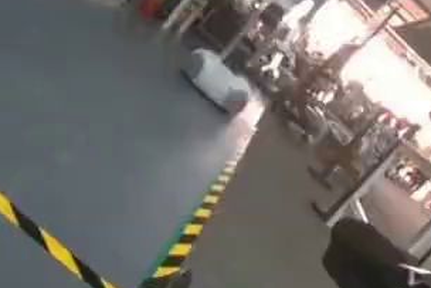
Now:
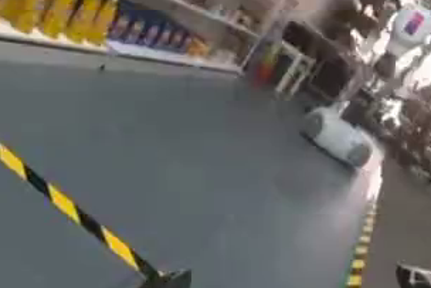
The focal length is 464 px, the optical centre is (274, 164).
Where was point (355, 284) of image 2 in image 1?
[202, 216]
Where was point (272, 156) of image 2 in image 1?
[142, 88]
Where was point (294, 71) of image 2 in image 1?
[183, 9]
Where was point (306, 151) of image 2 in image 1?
[183, 91]
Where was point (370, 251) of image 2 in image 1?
[225, 191]
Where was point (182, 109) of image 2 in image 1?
[43, 23]
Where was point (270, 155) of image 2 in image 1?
[139, 87]
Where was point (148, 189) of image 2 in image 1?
out of view
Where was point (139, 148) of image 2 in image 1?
out of view
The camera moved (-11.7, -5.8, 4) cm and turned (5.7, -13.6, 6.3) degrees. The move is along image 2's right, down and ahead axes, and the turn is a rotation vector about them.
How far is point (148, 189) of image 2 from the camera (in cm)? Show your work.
Same point in image 1: out of view, so can't triangulate
Depth: about 138.5 cm
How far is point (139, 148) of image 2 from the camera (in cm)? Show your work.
Same point in image 1: out of view, so can't triangulate
Depth: about 159.7 cm
